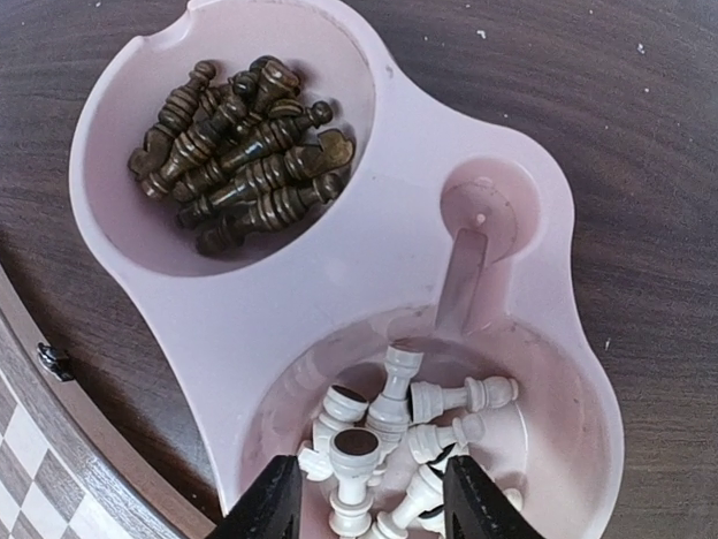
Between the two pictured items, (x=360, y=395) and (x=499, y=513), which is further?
(x=360, y=395)

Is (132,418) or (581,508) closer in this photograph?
(581,508)

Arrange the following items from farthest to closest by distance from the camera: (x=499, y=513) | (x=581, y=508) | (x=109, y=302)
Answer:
(x=109, y=302)
(x=581, y=508)
(x=499, y=513)

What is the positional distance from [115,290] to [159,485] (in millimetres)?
98

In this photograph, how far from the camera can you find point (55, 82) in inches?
7.79

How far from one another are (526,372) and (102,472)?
0.19 meters

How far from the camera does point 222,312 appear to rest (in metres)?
0.12

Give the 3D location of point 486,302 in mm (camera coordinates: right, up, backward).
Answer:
(41, -11, -121)

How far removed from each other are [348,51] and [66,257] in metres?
0.18

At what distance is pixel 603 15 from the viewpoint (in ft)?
0.60

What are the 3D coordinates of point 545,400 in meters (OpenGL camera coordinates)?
(0.068, -0.048, -0.126)

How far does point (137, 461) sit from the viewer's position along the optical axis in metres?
0.15

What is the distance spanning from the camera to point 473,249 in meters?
0.14

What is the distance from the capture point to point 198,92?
0.16 m

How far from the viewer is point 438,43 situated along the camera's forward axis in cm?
18.2

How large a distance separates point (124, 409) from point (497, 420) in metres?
0.17

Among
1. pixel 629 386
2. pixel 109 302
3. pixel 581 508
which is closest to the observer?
pixel 581 508

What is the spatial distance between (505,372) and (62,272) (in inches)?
9.02

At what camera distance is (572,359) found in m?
0.11

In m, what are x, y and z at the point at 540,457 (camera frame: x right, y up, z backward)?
(0.071, -0.075, -0.131)

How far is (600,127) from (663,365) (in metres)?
0.13

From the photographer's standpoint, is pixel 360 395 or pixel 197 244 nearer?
pixel 360 395

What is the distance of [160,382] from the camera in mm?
164
